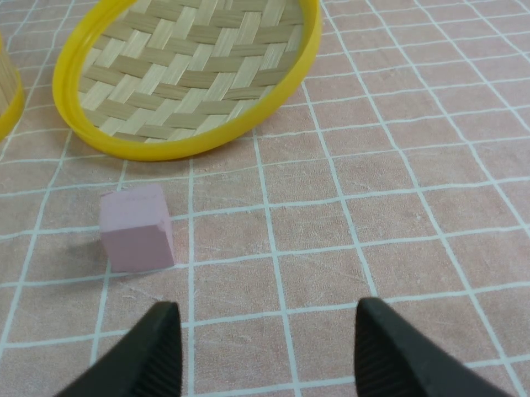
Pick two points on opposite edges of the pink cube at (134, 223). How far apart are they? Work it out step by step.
Physical size ≈ 4.8 cm
Edges: (127, 189), (145, 270)
Size in pixels = √((145 - 127)² + (270 - 189)²) = 83 px
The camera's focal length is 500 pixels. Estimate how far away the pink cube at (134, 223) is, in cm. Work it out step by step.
Distance from the camera = focal length · physical size / size in pixels = 500 · 4.8 / 83 = 28.9 cm
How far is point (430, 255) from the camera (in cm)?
28.1
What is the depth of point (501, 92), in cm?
39.9
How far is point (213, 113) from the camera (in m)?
0.37
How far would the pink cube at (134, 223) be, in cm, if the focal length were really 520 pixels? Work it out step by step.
Distance from the camera = focal length · physical size / size in pixels = 520 · 4.8 / 83 = 30.1 cm
